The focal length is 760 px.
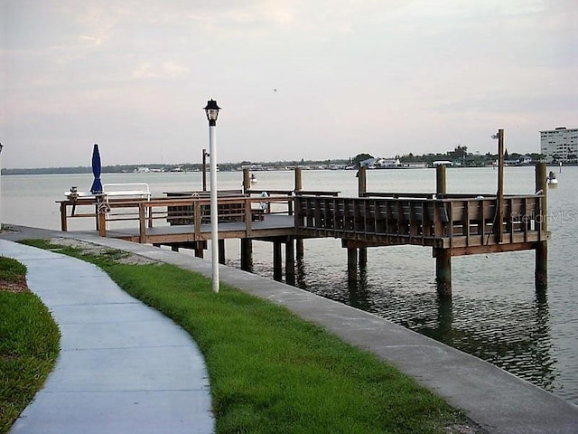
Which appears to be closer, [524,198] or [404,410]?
[404,410]

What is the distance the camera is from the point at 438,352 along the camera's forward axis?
8.00 metres

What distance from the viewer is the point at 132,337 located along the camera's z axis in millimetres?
8812

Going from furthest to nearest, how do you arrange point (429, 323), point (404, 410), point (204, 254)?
point (204, 254) → point (429, 323) → point (404, 410)

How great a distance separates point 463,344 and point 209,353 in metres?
8.30

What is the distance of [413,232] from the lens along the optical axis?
61.7 ft

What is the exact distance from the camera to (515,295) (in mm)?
20594

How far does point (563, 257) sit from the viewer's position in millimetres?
28094

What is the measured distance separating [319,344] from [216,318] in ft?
5.44

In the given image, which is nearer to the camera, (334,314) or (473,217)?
(334,314)

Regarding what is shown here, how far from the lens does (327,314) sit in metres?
9.99

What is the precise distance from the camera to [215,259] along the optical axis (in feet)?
37.8

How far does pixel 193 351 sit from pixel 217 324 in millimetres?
879

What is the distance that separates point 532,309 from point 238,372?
13.0 metres

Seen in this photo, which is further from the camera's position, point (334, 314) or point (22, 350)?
point (334, 314)

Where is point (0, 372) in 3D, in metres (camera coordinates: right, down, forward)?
(-2.67, 1.44, 6.99)

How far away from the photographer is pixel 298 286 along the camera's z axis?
2377 centimetres

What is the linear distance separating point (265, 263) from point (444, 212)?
13074 millimetres

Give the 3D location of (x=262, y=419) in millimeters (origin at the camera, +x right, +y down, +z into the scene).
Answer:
(-204, 1544, 5781)

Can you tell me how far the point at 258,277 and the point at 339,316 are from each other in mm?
4001

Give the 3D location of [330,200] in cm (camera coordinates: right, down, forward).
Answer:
(122, -49, 2203)

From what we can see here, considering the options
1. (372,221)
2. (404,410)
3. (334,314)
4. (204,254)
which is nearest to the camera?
(404,410)

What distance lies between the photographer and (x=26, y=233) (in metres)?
21.8
